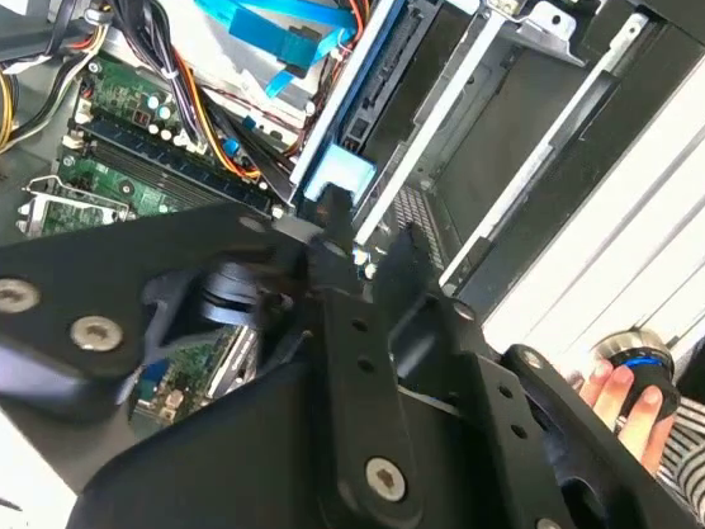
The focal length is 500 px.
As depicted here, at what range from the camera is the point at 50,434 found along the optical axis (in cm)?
6.4

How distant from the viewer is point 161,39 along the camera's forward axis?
0.852 ft

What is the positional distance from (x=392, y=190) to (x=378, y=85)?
0.044m

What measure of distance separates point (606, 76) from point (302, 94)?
192 millimetres

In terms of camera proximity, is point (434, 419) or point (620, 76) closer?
point (434, 419)

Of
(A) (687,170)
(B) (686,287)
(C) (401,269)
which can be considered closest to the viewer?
(C) (401,269)

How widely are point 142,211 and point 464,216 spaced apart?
0.236 m

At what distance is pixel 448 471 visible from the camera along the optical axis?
3.21 inches

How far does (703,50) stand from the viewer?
0.172 meters

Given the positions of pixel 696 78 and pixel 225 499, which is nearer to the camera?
pixel 225 499

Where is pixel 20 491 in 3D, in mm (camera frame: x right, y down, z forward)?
(-43, 30, 64)

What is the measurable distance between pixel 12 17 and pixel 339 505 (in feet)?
0.886

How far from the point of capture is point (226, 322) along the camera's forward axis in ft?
0.352

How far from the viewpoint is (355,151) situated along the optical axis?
0.693 ft

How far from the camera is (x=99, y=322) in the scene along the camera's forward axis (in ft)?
0.234

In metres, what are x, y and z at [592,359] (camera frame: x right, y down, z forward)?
(0.213, 0.084, 0.452)

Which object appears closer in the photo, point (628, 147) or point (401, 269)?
point (401, 269)

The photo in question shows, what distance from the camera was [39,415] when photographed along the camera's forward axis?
0.065 meters

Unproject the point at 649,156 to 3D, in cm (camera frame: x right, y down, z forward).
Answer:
(21.7, -7.9, 36.9)

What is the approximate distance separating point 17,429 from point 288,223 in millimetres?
75

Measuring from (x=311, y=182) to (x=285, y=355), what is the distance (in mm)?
128

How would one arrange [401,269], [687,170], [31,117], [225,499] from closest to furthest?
[225,499]
[401,269]
[31,117]
[687,170]

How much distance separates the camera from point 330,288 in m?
0.102
